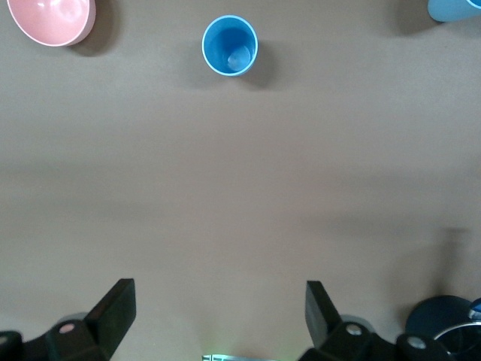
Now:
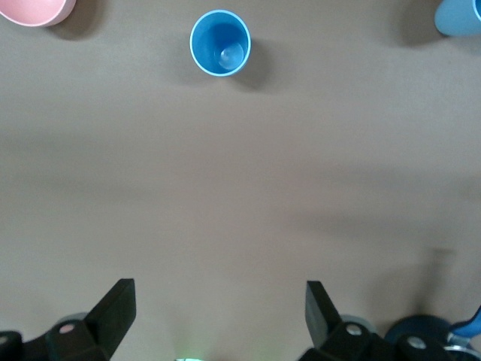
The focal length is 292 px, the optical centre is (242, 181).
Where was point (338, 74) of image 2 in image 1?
[340, 66]
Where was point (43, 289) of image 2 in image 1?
[73, 294]
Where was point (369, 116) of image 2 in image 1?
[373, 104]
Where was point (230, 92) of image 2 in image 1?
[240, 92]
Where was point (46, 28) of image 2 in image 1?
[68, 48]
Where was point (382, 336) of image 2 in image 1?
[405, 320]
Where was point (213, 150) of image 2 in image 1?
[227, 148]
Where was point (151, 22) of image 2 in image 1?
[163, 34]
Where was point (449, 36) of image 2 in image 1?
[443, 22]
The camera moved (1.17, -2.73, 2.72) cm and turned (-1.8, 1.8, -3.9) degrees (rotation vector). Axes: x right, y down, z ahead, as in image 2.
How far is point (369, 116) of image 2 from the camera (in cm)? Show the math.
Same point in image 1: (373, 104)
Lens distortion: small
Corrected for the turn = (373, 104) rotated by (1.8, -1.8, 3.9) degrees = (368, 104)
Shift in y = 104 - 116 = -12 px
Pixels from centre = 104 - 181 = -77 px
Depth = (focal length × move down - pixels from centre × move ahead) / shift = (292 × (-2.73) - (-77) × 2.72) / (-12) = (-797.16 - (-209.44)) / (-12) = -587.72 / (-12) = 49.0 cm
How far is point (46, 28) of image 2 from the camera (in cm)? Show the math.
Same point in image 1: (68, 48)
Lens distortion: small
Corrected for the turn = (68, 48) rotated by (1.8, -1.8, 3.9) degrees = (63, 22)
Shift in x = 63 - 46 = 17 px
Pixels from centre = 63 - 242 = -179 px
Depth = (focal length × move right - pixels from centre × move ahead) / shift = (292 × 1.17 - (-179) × 2.72) / 17 = (341.64 - (-486.88)) / 17 = 828.52 / 17 = 48.7 cm
